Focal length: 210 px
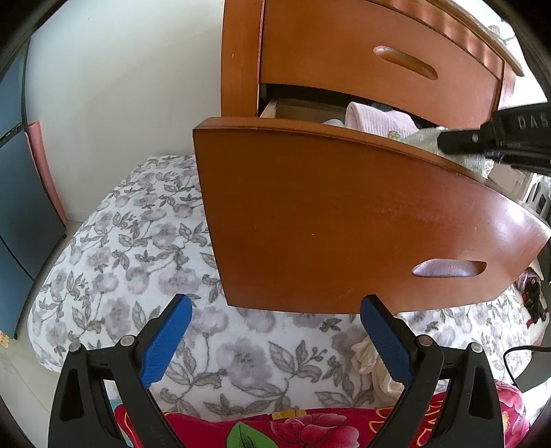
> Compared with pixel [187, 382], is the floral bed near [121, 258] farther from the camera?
Yes.
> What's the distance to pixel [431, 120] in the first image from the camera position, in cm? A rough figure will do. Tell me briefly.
21 cm, roughly.
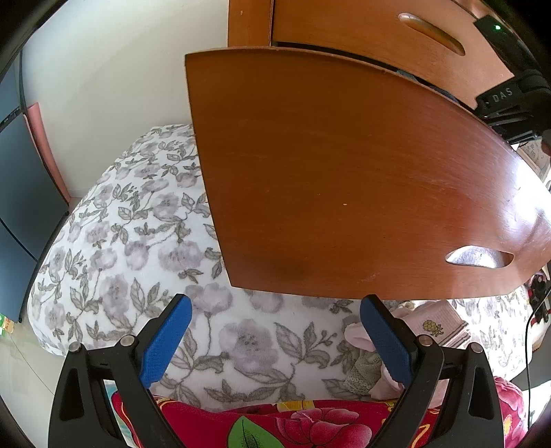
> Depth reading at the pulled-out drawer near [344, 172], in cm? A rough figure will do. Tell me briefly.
I'd estimate 7 cm.
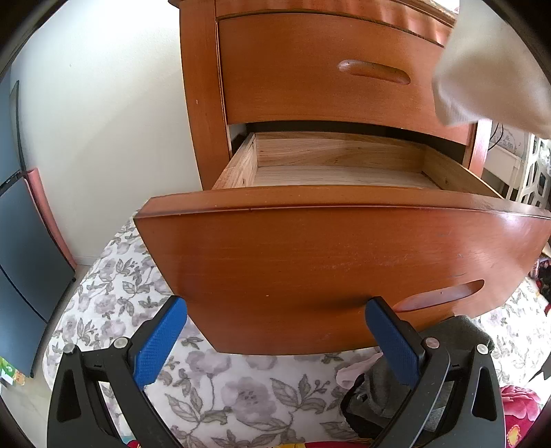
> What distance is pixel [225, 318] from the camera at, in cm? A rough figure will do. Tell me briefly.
The camera is 13 cm from pixel [225, 318].
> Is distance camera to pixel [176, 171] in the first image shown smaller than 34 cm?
No.
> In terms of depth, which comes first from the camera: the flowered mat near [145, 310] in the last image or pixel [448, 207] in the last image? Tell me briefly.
It's pixel [448, 207] in the last image.
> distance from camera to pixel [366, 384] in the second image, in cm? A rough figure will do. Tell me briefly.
About 21 cm.
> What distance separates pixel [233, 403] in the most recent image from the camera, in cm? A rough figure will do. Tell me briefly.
22 cm, roughly.
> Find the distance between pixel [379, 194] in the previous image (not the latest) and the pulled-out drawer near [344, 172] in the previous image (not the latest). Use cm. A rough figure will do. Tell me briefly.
I get 2 cm.
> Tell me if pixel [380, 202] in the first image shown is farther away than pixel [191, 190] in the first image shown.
No.
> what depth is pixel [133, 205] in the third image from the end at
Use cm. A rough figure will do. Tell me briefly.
44 cm.
